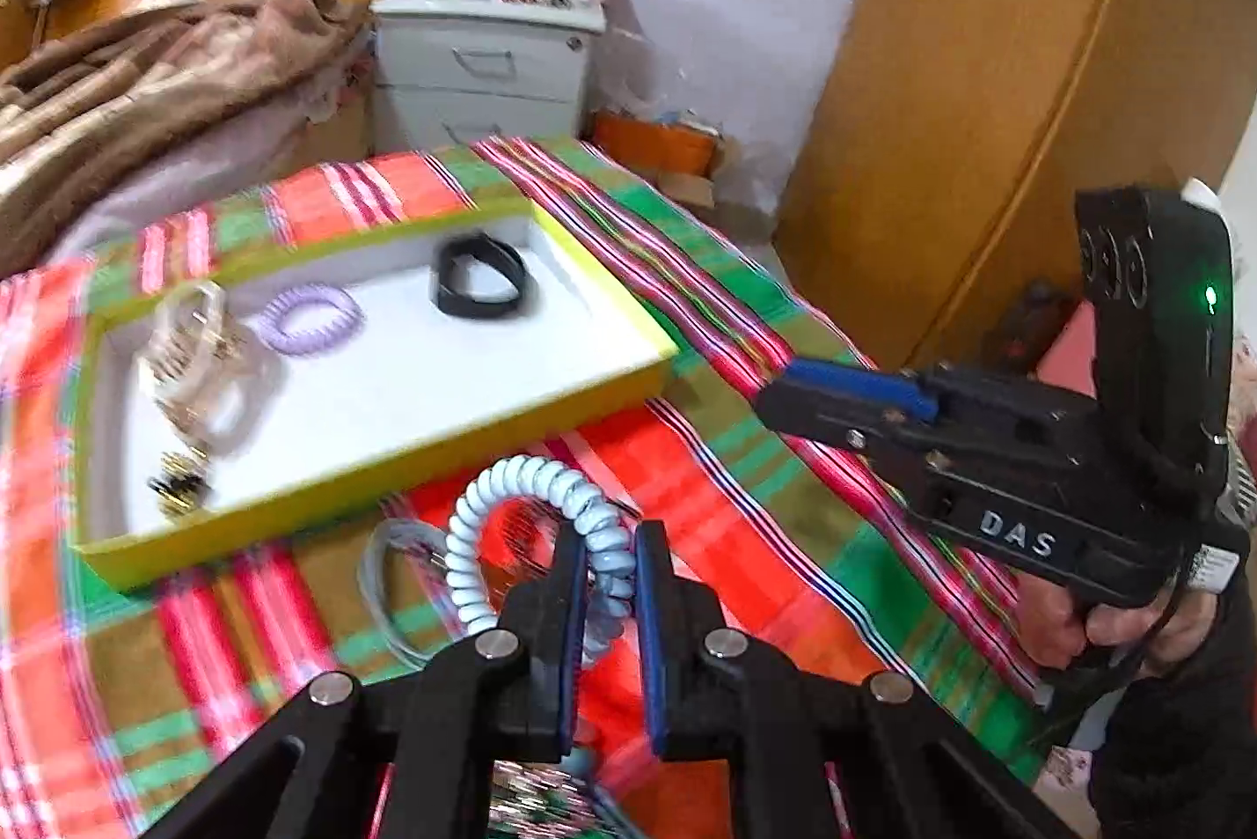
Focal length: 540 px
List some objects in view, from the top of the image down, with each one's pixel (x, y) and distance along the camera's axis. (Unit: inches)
- orange box: [641, 147], 44.4 in
- black wristband: [502, 257], 12.2 in
- purple spiral hair tie: [347, 319], 10.2 in

